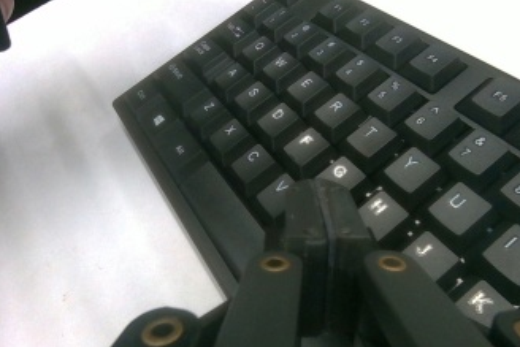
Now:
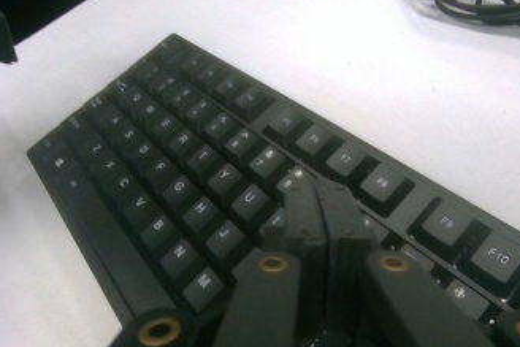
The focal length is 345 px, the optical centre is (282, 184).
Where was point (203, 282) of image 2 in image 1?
hidden
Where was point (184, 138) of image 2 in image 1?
[337, 104]
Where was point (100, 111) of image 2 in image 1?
[209, 59]
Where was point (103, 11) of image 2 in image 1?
out of view
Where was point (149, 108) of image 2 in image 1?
[279, 61]
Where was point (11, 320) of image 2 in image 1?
[98, 315]
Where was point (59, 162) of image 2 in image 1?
[158, 119]
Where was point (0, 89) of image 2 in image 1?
[73, 27]
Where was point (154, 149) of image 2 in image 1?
[293, 115]
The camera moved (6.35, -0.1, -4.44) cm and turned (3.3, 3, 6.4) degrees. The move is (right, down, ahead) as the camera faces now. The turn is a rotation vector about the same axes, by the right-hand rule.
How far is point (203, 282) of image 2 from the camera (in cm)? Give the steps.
In image 1: hidden, so can't triangulate
Depth ≈ 13.8 cm
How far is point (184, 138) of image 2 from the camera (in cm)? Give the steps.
In image 1: (337, 104)
Lens distortion: small
Corrected for the turn = (337, 104) rotated by (-3.3, -3, -6.4) degrees = (310, 121)
Shift in x = 310 - 184 = 126 px
Pixels from centre = 310 - 282 = 28 px
Depth = (focal length · move right - pixels from centre · move ahead) / shift = (345 · 6.35 - 28 · (-4.44)) / 126 = (2190.75 - (-124.32)) / 126 = 2315.07 / 126 = 18.4 cm
